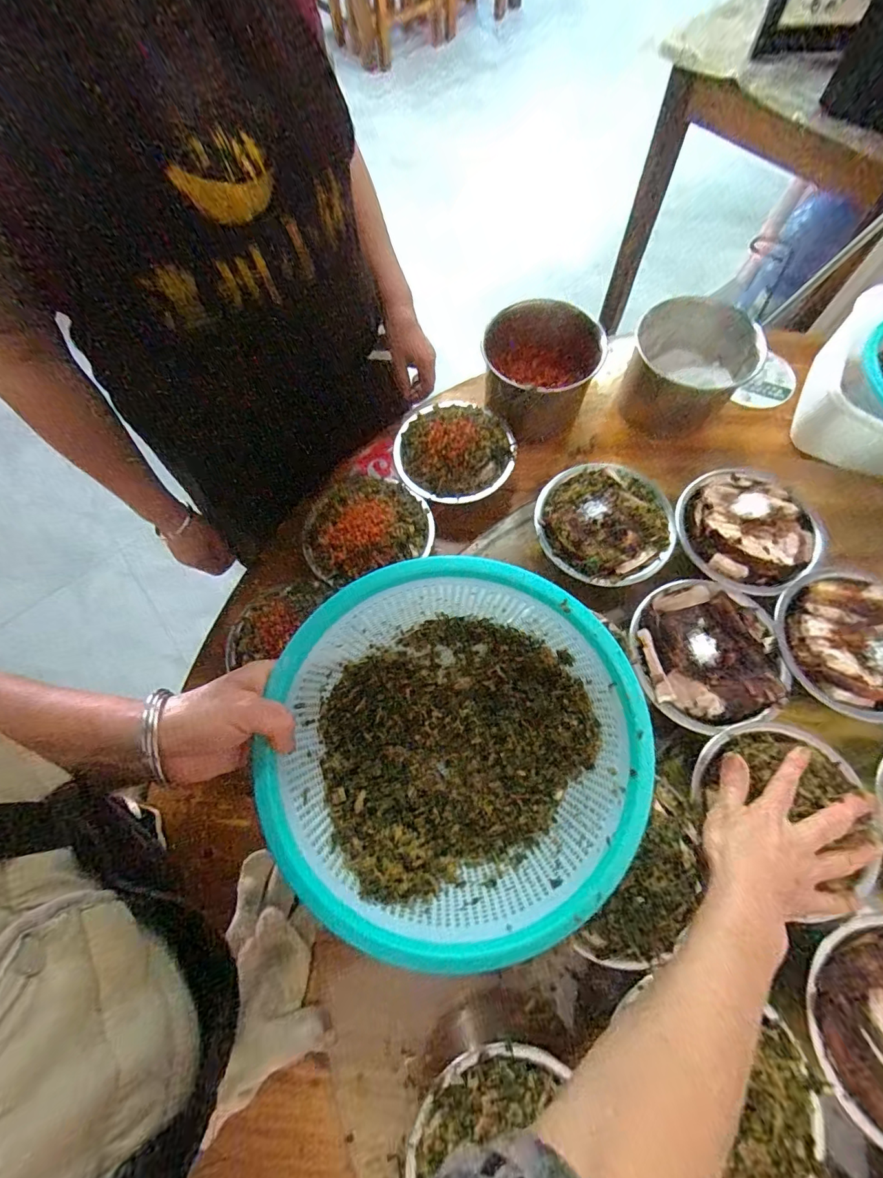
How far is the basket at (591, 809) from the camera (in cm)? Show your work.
Edge pixels: (452, 555), (452, 976)
Real size: about 33.1 cm
Size in the image = 976 - 555 = 421 px
Focal length: about 460 px
Distance from the camera = focal length * real size / size in the image = 460 * 33.1 / 421 = 36.2 cm
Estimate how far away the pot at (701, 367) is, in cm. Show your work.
Edge pixels: (627, 367), (762, 367)
Real size: about 18.2 cm
Size in the image = 762 - 627 = 135 px
Distance from the camera = focal length * real size / size in the image = 460 * 18.2 / 135 = 62.0 cm
